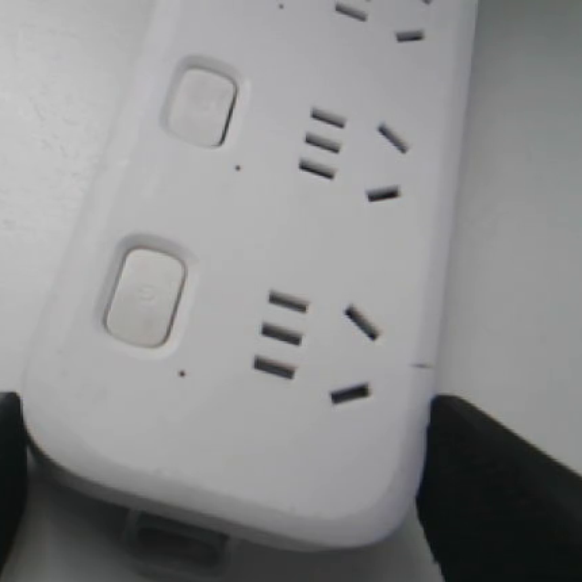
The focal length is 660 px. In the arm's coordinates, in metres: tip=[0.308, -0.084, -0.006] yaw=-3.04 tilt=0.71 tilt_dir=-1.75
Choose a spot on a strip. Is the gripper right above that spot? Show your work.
Strip: pixel (236, 420)
Going straight down, the gripper lands at: (229, 472)
Gap right in the image ≈ -0.004 m
Gap up in the image ≈ 0.006 m
Image right, in the arm's axes = (cos(yaw), sin(yaw)) = (cos(-3.04), sin(-3.04)) = (-0.995, -0.101)
Image up, in the arm's axes = (-sin(yaw), cos(yaw)) = (0.101, -0.995)
Move = gap right * image right + gap up * image up = -0.004 * (-0.995, -0.101) + 0.006 * (0.101, -0.995) = (0.005, -0.006) m
New position = tip + move = (0.308, -0.084) + (0.005, -0.006) = (0.313, -0.090) m
Length of the move = sqrt(0.005^2 + (-0.006)^2) = 0.008 m
Lined up (within 0.02 m)? 0.008 < 0.02, so yes
